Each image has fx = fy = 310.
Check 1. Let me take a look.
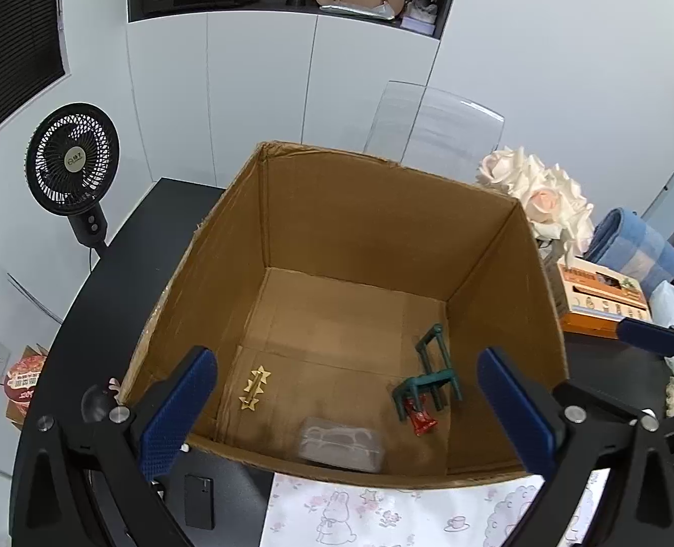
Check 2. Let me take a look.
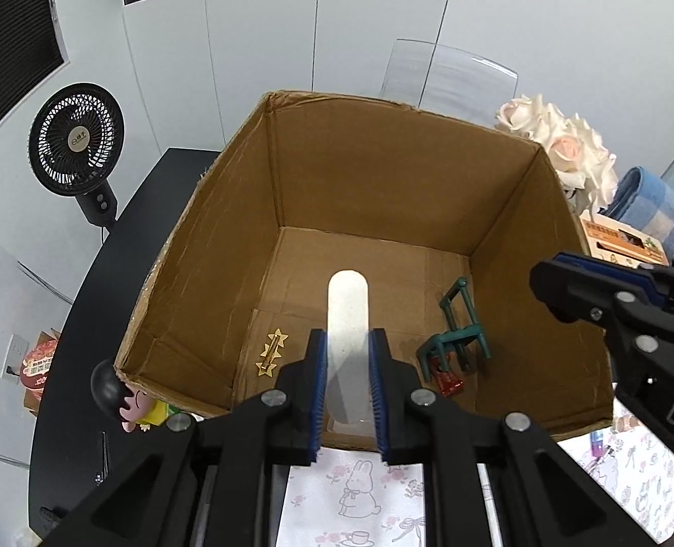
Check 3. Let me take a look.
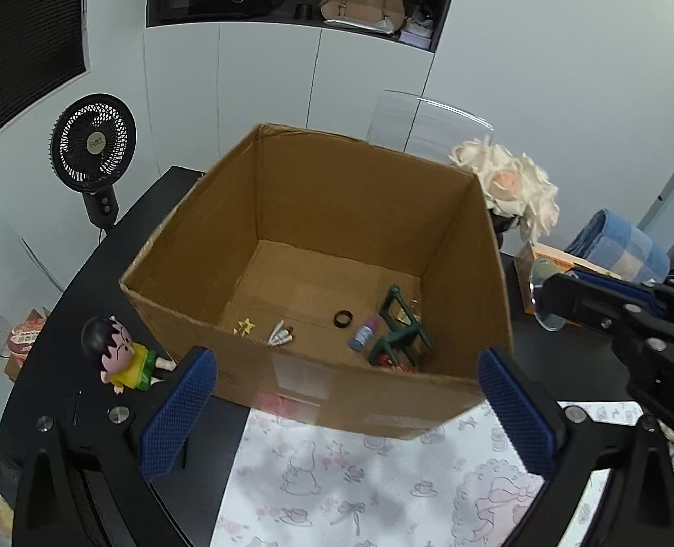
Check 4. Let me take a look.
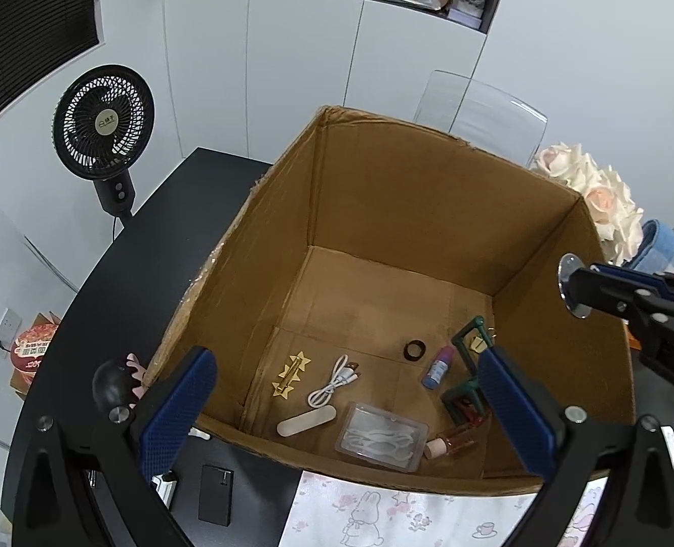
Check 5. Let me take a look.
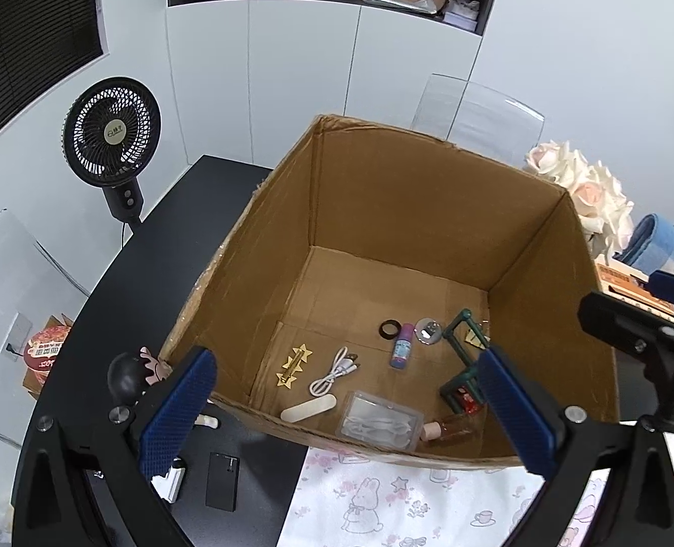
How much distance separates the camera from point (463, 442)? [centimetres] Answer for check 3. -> Approx. 35.5 centimetres
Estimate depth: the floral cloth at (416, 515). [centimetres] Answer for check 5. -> Approx. 26.8 centimetres
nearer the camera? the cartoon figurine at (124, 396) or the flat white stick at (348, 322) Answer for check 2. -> The flat white stick
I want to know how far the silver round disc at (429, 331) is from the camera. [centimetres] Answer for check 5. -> Approx. 39.2 centimetres
